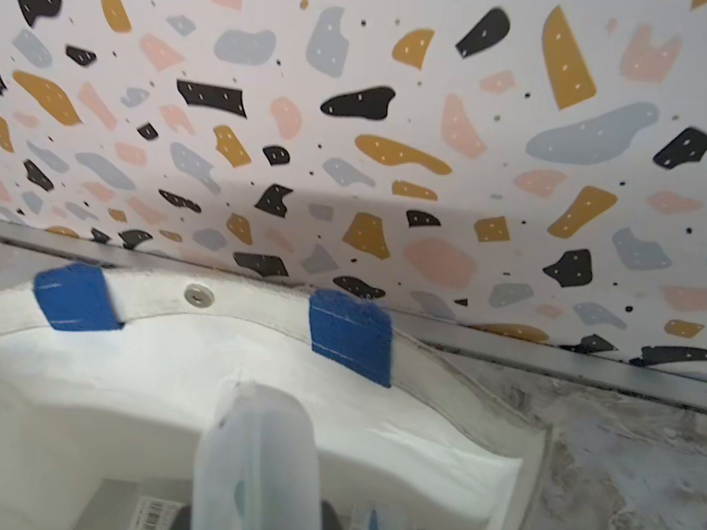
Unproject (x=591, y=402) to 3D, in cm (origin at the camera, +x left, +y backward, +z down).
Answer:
(-17.7, -44.9, 9.7)

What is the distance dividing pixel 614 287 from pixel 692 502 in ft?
0.464

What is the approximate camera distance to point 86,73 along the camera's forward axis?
1.194 ft

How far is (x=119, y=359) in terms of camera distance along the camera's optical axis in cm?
27.2

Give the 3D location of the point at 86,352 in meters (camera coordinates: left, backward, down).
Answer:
(0.149, -0.266, 0.046)

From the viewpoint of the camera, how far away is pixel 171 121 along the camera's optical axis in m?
0.386

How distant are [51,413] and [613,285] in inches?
16.03

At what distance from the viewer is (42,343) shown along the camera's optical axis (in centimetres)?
25.7

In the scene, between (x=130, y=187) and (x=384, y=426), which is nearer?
(x=384, y=426)

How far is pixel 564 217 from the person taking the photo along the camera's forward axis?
38.3 centimetres

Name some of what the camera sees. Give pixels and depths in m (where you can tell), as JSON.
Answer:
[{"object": "open canvas bag", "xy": [248, 315], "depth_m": 0.248}, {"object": "clear compass case", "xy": [252, 441]}]

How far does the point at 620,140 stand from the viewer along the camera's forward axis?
32.8 centimetres

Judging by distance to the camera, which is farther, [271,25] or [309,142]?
[309,142]

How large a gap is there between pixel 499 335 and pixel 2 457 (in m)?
0.402

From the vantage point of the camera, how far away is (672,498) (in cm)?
41.3

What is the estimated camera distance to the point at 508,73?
307 millimetres

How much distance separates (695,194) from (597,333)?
15.5 cm

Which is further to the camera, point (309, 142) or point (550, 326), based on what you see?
point (550, 326)
